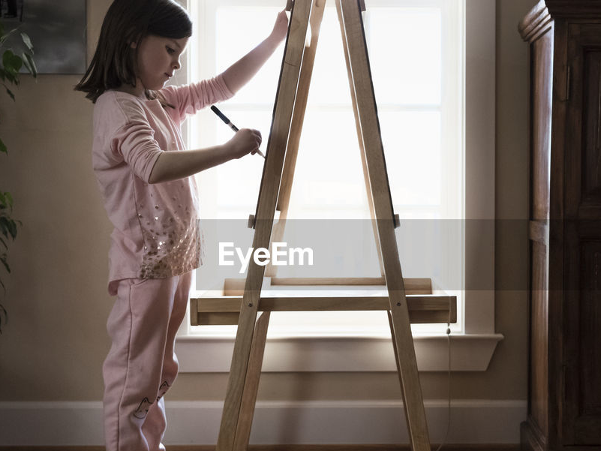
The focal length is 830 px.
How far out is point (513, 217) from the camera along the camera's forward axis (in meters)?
2.86

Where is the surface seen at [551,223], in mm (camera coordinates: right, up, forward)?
(738, 7, 2415)

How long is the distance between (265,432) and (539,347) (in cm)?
99

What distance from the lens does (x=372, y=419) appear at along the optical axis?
289 cm

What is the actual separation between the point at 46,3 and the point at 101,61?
2.46 feet

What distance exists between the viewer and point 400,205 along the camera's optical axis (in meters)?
3.03

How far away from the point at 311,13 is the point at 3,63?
0.92 metres

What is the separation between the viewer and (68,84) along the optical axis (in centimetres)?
289

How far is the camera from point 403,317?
217 centimetres

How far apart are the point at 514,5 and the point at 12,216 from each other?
6.16 feet

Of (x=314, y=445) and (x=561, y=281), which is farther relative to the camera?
(x=314, y=445)

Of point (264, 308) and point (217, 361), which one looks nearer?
point (264, 308)

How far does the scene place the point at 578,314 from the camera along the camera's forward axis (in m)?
2.43

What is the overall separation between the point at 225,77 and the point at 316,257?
82 cm

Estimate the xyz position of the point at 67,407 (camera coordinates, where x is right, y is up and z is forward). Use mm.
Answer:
(-815, -638, 2934)

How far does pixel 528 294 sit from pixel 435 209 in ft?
1.48

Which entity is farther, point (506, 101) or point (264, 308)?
point (506, 101)

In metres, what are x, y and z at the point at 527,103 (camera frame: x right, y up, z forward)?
(0.78, 0.42, 2.84)

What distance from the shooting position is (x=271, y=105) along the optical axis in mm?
3004

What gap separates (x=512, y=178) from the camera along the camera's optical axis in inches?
112

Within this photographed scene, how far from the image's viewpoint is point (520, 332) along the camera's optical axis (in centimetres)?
288
